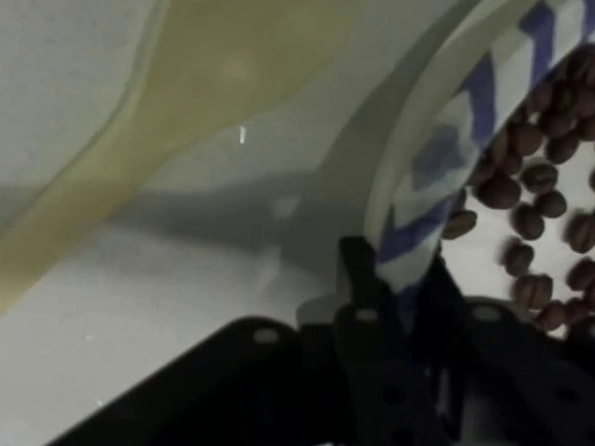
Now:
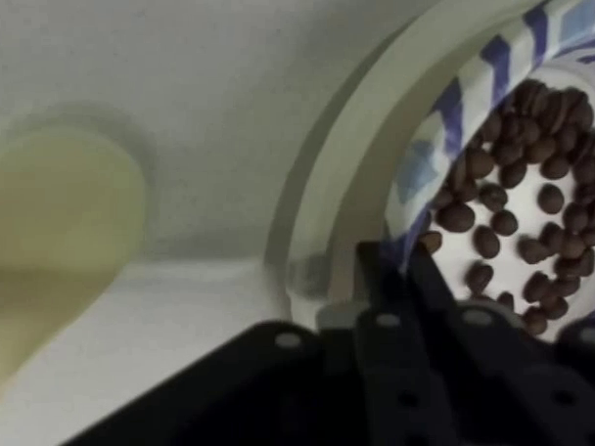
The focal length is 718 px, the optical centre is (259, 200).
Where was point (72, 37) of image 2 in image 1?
out of view
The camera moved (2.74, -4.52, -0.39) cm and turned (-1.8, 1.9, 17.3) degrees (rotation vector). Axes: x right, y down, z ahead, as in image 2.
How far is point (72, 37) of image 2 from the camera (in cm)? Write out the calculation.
In image 1: out of view, so can't triangulate
Depth by eye ~ 14.5 cm
